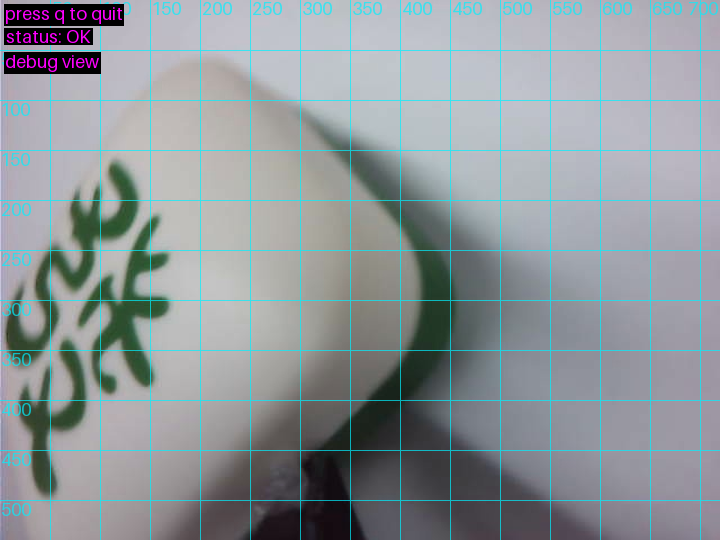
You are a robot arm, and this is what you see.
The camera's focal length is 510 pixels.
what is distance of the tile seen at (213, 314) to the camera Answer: 8.9 centimetres
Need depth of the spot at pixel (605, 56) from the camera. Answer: 13.0 centimetres
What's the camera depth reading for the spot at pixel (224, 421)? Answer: 8.8 centimetres
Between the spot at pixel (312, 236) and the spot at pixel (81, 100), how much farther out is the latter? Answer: 12.9 centimetres
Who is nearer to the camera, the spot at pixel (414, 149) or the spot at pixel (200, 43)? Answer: the spot at pixel (414, 149)
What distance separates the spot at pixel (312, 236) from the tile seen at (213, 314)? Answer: 2.2 centimetres
